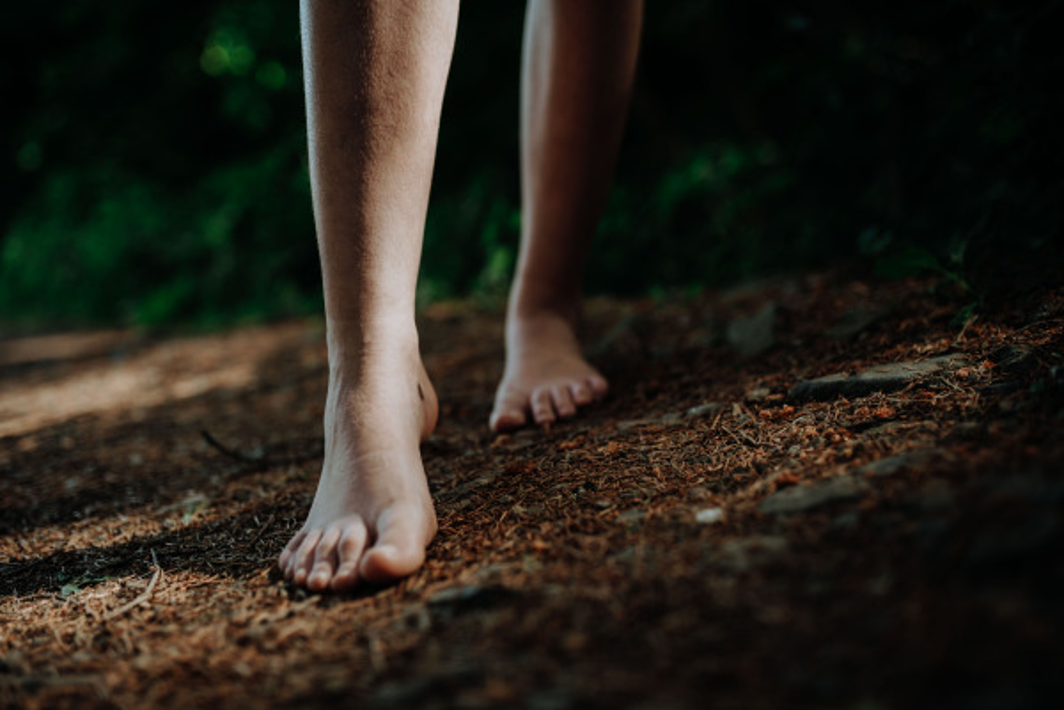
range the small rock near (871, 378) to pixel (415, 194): 411 mm
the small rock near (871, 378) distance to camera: 847 mm
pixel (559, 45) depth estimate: 1052 mm
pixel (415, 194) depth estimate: 817 mm
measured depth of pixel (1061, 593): 514 mm
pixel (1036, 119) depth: 1065 mm
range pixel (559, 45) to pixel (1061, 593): 740 mm
